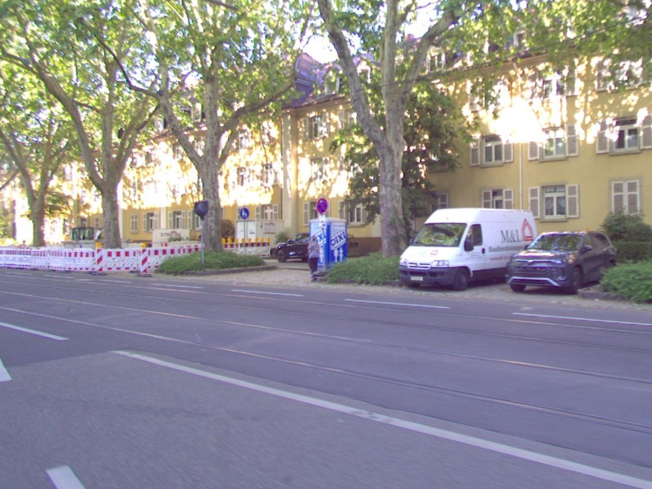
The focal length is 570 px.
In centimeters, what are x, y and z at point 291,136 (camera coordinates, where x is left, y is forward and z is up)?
(235, 4056, 730)

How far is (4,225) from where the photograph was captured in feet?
273

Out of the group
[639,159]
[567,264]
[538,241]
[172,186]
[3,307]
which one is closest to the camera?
[567,264]

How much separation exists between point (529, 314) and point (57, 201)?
6044cm

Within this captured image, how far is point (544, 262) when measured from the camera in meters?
14.0

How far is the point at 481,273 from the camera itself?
16.5 metres

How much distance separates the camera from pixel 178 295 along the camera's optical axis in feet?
55.4

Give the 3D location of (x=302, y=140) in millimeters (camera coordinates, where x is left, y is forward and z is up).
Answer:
(1570, 40500, 7046)

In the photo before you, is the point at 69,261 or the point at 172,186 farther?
the point at 172,186

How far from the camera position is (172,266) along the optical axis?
2677 centimetres

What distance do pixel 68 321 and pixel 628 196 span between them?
22.8m

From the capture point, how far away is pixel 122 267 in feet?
105

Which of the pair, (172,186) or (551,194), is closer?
(551,194)

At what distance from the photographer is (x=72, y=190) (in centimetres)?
6655

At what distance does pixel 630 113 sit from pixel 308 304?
1919cm

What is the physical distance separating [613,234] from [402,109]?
10.5 meters

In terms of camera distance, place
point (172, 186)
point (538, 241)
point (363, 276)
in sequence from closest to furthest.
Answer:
point (538, 241)
point (363, 276)
point (172, 186)

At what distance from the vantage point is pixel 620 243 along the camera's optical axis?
22241 millimetres

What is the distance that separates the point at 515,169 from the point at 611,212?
214 inches

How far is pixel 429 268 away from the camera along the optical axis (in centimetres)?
1568

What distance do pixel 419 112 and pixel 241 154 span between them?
18.6 meters

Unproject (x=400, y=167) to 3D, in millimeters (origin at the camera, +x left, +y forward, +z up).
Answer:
(-2606, 19837, 2624)
